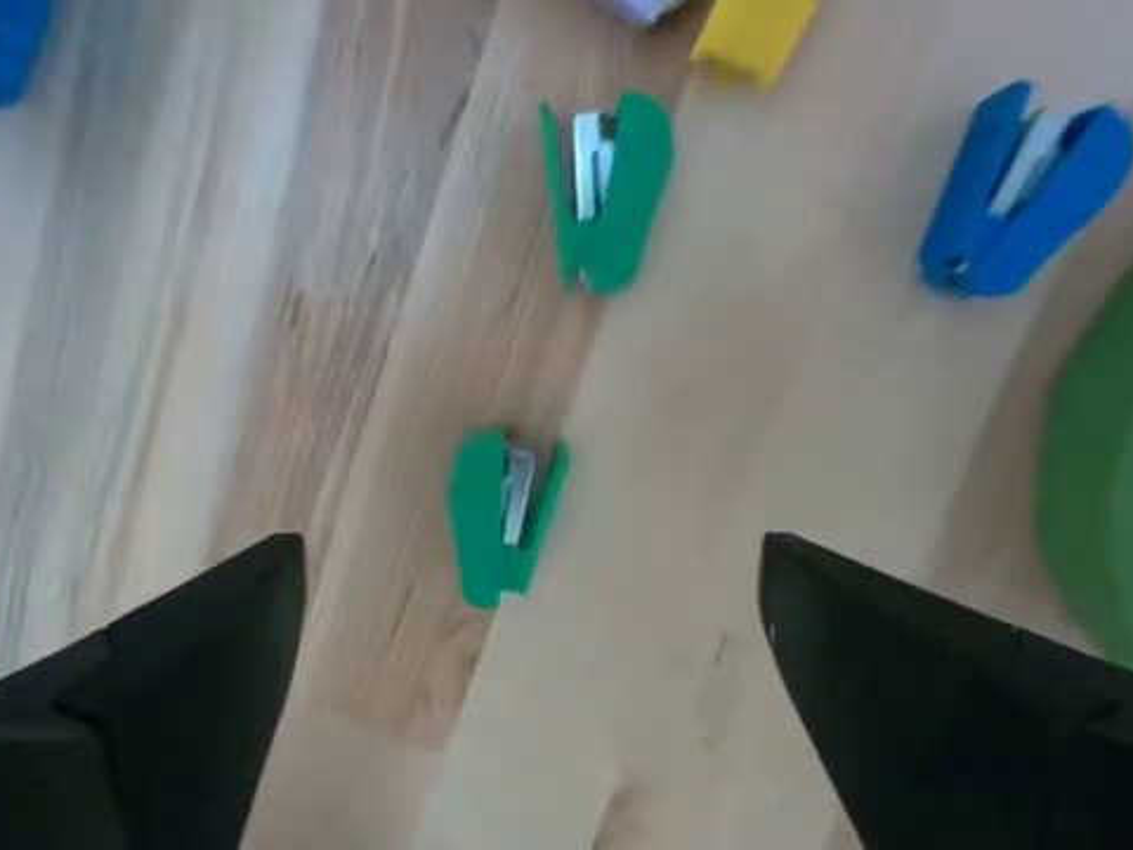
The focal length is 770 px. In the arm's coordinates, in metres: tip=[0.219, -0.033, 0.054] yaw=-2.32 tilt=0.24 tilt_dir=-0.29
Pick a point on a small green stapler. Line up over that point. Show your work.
Small green stapler: at (511, 513)
Where the gripper would land: (544, 481)
Offset right in the image: about -0.007 m
Offset up in the image: about -0.006 m
Image right, in the arm's axes = (cos(yaw), sin(yaw)) = (cos(-2.32), sin(-2.32)) = (-0.681, -0.732)
Image up, in the arm's axes = (-sin(yaw), cos(yaw)) = (0.732, -0.681)
Move = offset right * image right + offset up * image up = -0.007 * (-0.681, -0.732) + (-0.006) * (0.732, -0.681) = (0.000, 0.009) m
New position = tip + move = (0.219, -0.033) + (0.000, 0.009) = (0.219, -0.024) m
Distance to move = sqrt(0.000^2 + 0.009^2) = 0.009 m
Lined up before moving (within 0.02 m)? 0.009 < 0.02, so yes
